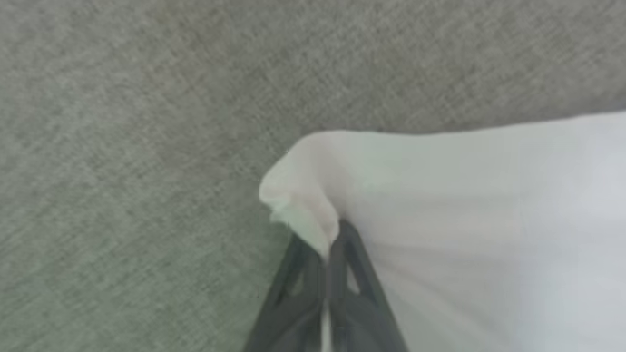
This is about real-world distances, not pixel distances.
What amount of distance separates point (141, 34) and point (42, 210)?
0.04 metres

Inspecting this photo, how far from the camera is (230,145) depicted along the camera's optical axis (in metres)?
0.09

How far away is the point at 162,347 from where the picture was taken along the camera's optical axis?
0.10 m

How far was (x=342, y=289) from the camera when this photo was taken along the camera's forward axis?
8.2 cm

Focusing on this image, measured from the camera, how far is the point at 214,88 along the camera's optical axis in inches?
3.69

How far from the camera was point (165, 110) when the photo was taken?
0.10 m

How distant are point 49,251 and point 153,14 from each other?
5.6 cm

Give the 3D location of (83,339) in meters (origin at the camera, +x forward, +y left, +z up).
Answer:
(0.101, 0.052, -0.037)

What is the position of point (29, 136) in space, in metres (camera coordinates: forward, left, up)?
(0.098, 0.060, 0.008)

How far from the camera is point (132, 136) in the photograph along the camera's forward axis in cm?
9.6

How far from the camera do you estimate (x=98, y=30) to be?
95 mm

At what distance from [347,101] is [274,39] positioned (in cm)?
1.9

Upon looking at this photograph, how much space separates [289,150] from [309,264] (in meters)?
0.02

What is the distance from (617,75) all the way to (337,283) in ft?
0.23

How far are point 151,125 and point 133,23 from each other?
0.069 feet

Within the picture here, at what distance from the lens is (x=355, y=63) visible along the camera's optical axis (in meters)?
0.09

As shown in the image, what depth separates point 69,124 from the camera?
97 millimetres

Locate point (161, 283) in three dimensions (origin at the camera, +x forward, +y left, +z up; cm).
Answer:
(9.8, 3.3, -2.4)
